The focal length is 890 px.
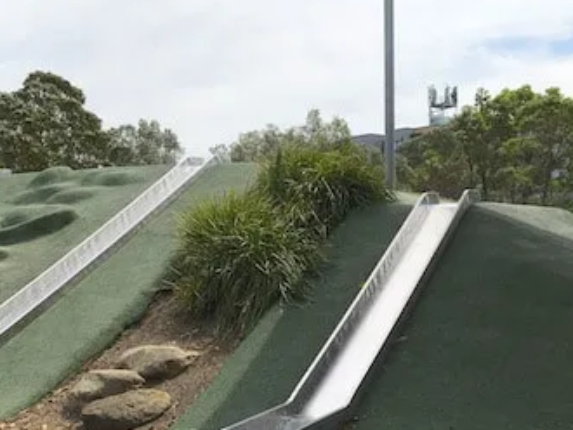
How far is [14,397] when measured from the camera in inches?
303

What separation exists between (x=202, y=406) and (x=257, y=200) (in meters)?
3.18

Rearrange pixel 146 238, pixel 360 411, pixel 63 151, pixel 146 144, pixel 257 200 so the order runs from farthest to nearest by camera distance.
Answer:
1. pixel 146 144
2. pixel 63 151
3. pixel 146 238
4. pixel 257 200
5. pixel 360 411

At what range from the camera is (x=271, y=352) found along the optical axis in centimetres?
768

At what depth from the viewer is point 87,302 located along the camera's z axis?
956cm

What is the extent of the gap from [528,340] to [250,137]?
27628 millimetres

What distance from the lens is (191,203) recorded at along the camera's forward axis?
40.3ft

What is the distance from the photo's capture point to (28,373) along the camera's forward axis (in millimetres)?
8139

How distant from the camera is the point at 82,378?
7615mm

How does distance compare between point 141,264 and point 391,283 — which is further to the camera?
point 141,264

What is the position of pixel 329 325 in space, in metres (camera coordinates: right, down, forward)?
(0.38, 0.99, 7.98)

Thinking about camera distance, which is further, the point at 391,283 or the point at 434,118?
the point at 434,118

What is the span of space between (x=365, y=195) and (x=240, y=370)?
145 inches

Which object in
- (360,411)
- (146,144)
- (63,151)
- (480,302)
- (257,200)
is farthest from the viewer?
(146,144)

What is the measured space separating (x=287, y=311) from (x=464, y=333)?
1.74m

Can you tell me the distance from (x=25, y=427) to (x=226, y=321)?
217 centimetres

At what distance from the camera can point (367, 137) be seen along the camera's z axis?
5588 cm

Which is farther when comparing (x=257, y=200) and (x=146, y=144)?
(x=146, y=144)

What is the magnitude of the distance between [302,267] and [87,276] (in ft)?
9.55

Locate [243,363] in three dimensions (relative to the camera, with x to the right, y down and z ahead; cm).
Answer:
(-36, 127, 759)

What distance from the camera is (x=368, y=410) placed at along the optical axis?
6485mm

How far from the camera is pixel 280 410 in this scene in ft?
20.4

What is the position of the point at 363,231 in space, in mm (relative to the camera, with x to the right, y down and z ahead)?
(851, 185, 9887)
